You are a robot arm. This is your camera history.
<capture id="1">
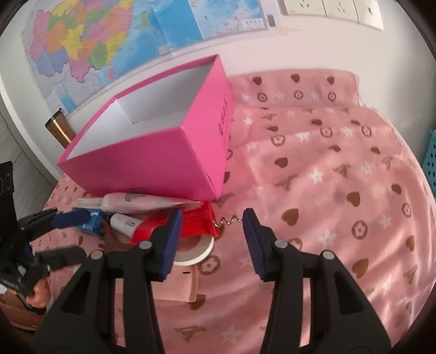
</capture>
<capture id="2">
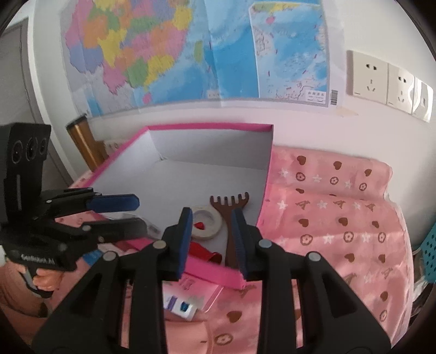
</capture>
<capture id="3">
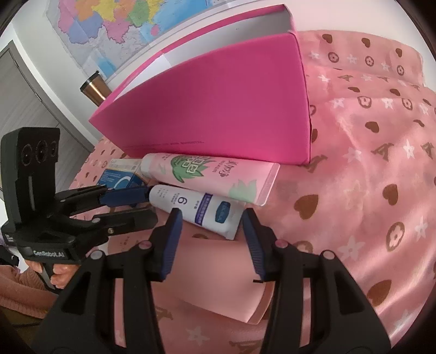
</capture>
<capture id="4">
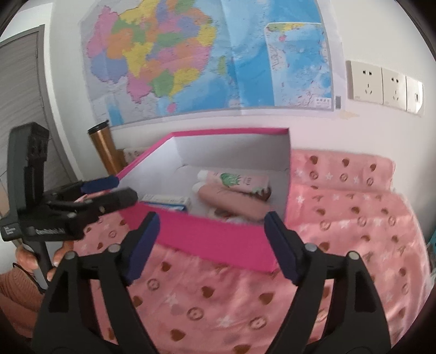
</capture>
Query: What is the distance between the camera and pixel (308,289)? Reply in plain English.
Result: The estimated depth of pixel (308,289) from the camera is 4 centimetres.
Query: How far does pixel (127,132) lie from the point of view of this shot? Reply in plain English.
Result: The depth of pixel (127,132) is 58 centimetres.
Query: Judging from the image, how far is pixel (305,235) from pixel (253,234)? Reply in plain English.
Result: The distance separating pixel (305,235) and pixel (253,234) is roughly 13 centimetres.
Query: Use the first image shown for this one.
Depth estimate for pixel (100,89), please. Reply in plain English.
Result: The distance from the camera to pixel (100,89) comes out to 39 centimetres.
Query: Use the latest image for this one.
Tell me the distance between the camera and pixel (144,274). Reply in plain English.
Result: In camera coordinates, pixel (144,274) has a depth of 21 centimetres.
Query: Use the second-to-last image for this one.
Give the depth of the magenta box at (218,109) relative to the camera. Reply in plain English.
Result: Measured from the camera, the magenta box at (218,109) is 11 centimetres away.
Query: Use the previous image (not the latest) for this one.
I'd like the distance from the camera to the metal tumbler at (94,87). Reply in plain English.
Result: In camera coordinates, the metal tumbler at (94,87) has a depth of 38 centimetres.
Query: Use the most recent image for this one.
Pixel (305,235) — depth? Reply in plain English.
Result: The camera sees pixel (305,235) at a depth of 22 centimetres.
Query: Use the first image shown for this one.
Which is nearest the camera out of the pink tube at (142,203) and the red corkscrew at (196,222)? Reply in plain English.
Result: In the depth comparison of the pink tube at (142,203) and the red corkscrew at (196,222), the closer one is the red corkscrew.
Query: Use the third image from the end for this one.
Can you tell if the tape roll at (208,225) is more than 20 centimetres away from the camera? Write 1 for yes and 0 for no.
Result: 1
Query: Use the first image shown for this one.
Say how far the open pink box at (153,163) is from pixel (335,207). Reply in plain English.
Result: The distance of the open pink box at (153,163) from pixel (335,207) is about 19 centimetres.
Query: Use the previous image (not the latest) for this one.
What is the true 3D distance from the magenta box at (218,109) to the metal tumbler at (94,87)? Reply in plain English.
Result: The actual distance between the magenta box at (218,109) and the metal tumbler at (94,87) is close to 51 centimetres.
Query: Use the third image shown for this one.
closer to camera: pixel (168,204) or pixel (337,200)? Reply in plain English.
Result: Comparing pixel (168,204) and pixel (337,200), the smaller distance from the camera belongs to pixel (337,200).
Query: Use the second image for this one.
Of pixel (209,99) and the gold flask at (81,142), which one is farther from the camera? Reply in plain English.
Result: Comparing the gold flask at (81,142) with pixel (209,99), the object at greater depth is the gold flask at (81,142).
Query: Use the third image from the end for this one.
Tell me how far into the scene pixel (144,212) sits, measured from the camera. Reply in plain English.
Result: Pixel (144,212) lies at roughly 31 centimetres from the camera.
